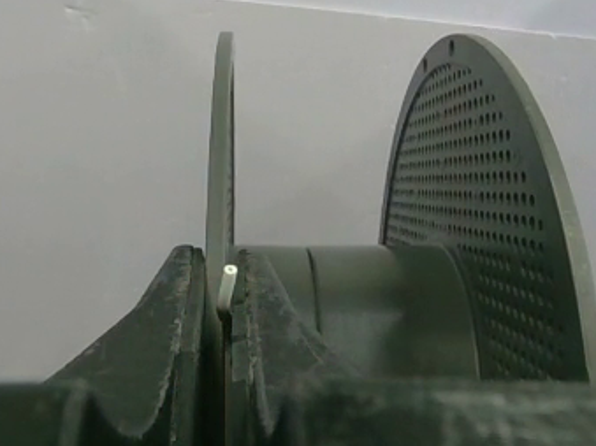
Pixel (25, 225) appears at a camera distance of 30.8 in.
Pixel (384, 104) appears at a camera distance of 33.8 in.
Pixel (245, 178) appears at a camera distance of 33.2 in.
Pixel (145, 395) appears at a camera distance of 3.0 in.
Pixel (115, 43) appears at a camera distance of 28.2 in.
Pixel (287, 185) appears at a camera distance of 34.1 in.
